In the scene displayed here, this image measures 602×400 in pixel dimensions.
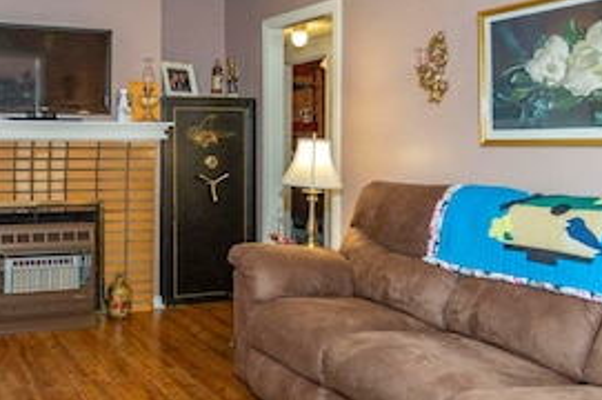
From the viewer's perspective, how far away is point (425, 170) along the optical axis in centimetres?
394

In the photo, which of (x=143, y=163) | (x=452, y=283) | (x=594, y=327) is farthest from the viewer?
(x=143, y=163)

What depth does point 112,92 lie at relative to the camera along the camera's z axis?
4.76 meters

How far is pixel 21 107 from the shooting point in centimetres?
431

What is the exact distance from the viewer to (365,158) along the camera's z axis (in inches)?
171

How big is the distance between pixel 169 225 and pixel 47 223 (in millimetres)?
1049

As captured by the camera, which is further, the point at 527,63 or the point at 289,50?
the point at 289,50

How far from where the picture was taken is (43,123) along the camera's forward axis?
14.3 feet

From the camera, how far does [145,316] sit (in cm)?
487

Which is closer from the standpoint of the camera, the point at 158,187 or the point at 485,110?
the point at 485,110

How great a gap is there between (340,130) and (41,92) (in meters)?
1.98

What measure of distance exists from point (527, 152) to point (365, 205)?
85 centimetres

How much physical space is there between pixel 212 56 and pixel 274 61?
0.70 meters

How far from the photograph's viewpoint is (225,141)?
17.8 feet

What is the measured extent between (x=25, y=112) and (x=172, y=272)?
1.67 metres

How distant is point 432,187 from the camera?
361cm

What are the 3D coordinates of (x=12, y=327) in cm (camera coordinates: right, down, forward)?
(-185, 83, 422)

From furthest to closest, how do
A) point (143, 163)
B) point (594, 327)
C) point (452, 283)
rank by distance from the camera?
point (143, 163)
point (452, 283)
point (594, 327)

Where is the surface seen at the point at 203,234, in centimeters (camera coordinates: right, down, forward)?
(-77, 27, 538)

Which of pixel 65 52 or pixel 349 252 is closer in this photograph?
pixel 349 252

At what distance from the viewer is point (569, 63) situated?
3.23 meters

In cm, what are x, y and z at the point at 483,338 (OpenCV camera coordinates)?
(68, 54, 302)

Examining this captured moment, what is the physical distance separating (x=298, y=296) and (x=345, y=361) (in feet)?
2.43
